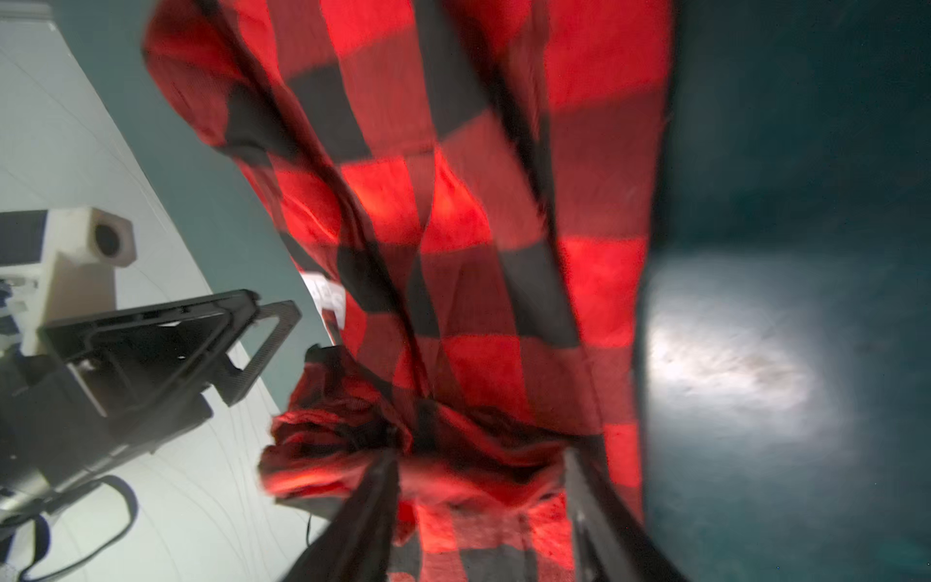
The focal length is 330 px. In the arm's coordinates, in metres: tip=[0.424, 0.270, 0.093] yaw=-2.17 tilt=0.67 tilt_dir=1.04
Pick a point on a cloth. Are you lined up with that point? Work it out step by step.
Cloth: at (441, 140)
Going straight down, the gripper lands at: (559, 350)
Gap right in the picture ≈ -0.052 m
Gap up in the picture ≈ 0.073 m
Picture right, in the arm's axes = (cos(yaw), sin(yaw)) = (cos(-2.17), sin(-2.17)) = (-0.564, -0.826)
Picture up, in the arm's axes = (-sin(yaw), cos(yaw)) = (0.826, -0.564)
Move = gap right · picture right + gap up · picture up = -0.052 · (-0.564, -0.826) + 0.073 · (0.826, -0.564) = (0.090, 0.002) m
Goal = tip + move = (0.424, 0.270) + (0.090, 0.002) = (0.514, 0.272) m
Length of the move = √(0.090² + 0.002²) = 0.090 m
Lined up (within 0.02 m)? 0.090 ≥ 0.02, so no
